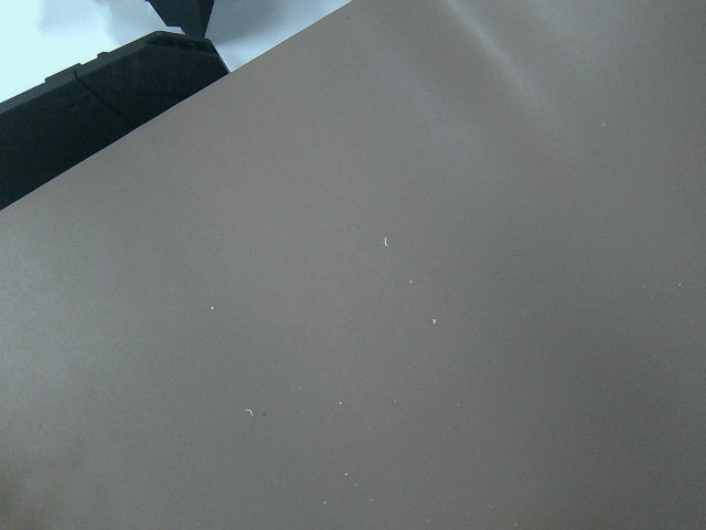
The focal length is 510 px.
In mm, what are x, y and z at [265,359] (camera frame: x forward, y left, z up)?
(393, 68, -70)

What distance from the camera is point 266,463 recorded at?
37.7cm

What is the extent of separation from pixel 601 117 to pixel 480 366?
0.215 m

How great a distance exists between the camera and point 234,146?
433mm

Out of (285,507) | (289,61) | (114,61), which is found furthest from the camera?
(289,61)

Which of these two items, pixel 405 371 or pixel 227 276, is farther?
pixel 227 276

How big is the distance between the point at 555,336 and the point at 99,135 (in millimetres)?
433

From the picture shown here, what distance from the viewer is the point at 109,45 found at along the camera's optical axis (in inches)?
23.31

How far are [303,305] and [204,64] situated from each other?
234mm

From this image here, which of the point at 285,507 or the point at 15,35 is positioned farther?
the point at 15,35

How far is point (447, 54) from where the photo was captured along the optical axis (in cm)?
42.6

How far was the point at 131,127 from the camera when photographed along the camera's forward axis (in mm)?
486

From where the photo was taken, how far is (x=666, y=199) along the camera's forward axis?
0.380 meters

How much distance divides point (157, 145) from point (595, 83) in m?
0.364

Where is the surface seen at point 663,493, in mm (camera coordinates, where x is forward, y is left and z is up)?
(341, -207, -150)

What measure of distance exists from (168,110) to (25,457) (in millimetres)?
305

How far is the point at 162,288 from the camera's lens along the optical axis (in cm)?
41.5

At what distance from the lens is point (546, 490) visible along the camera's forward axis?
350 millimetres

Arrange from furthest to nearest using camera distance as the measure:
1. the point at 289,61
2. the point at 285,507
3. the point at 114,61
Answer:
the point at 289,61 > the point at 114,61 > the point at 285,507

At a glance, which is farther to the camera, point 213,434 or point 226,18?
point 226,18

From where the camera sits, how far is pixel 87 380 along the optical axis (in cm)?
40.7

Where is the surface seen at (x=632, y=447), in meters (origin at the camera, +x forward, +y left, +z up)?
(0.349, -0.190, -0.123)

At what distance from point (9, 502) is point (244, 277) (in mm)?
251
